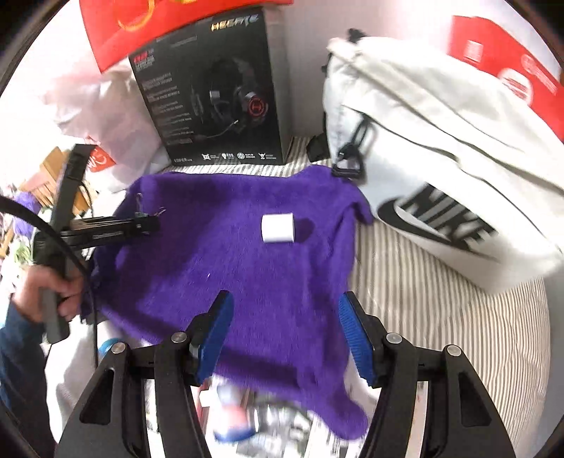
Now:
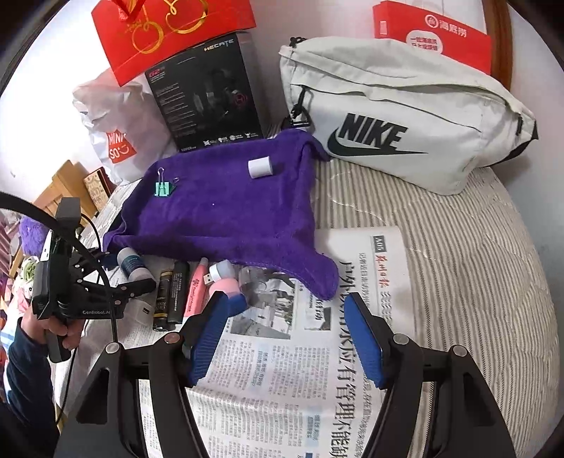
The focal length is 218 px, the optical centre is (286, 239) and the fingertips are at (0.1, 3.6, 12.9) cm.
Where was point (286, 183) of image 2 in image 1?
[314, 263]
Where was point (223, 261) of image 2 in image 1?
[226, 385]
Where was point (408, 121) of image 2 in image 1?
[499, 220]
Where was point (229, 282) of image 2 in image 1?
[233, 412]
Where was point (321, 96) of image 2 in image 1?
[389, 138]
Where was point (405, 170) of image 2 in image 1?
[467, 268]
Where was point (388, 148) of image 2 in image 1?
[461, 244]
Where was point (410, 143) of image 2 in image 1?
[489, 247]
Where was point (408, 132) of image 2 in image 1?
[495, 237]
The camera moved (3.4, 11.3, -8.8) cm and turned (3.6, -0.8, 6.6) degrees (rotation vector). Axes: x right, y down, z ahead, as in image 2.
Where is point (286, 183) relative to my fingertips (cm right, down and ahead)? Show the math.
In image 1: (314, 263)
Lens distortion: small
Corrected for the turn = (314, 263) rotated by (-3.6, 0.8, -6.6) degrees = (321, 273)
Shift in y = 273 - 183 = 90 px
Pixels from centre = 273 - 239 = 34 px
Depth = (focal length * move down - pixels from centre * move ahead) / shift = (218 * 11.3 - 34 * (-8.8)) / 90 = (2463.4 - (-299.2)) / 90 = 2762.6 / 90 = 30.7 cm
Right of the camera ~ -0.1 cm
Down from the camera ~ -8.2 cm
Offset = (right, down, depth) - fingertips = (-0.1, -8.2, 30.7) - (0.1, 3.6, 12.9) = (-0.2, -11.8, 17.8) cm
If I closed now, would that point be between the fingertips? no
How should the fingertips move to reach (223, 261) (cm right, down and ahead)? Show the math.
In image 1: (226, 385)
Lens distortion: too large to triangulate
Estimated depth ~ 22.1 cm
Right of the camera ~ -6.6 cm
Down from the camera ~ 2.3 cm
Offset = (right, down, depth) - fingertips = (-6.6, 2.3, 22.1) - (0.1, 3.6, 12.9) = (-6.7, -1.3, 9.2) cm
If I closed now, would that point be between the fingertips? no
